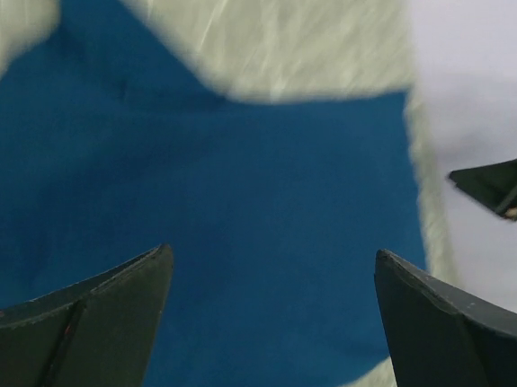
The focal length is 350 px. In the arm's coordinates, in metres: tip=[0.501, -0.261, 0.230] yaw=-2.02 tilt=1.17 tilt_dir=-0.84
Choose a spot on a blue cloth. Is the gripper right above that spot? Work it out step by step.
Blue cloth: pixel (274, 202)
Where the gripper would land: (119, 256)
Error right in the image ≈ 0.173 m
Error up in the image ≈ 0.070 m
Image right, in the arm's axes = (cos(yaw), sin(yaw)) = (cos(-2.02), sin(-2.02)) = (-0.434, -0.901)
Image up, in the arm's axes = (-sin(yaw), cos(yaw)) = (0.901, -0.434)
Move = error right × image right + error up × image up = 0.173 × (-0.434, -0.901) + 0.070 × (0.901, -0.434) = (-0.012, -0.186) m
Target = tip + move = (0.501, -0.261) + (-0.012, -0.186) = (0.489, -0.447) m
Distance to move = √((-0.012)² + (-0.186)²) = 0.186 m
Lined up (within 0.02 m)? 0.186 ≥ 0.02, so no
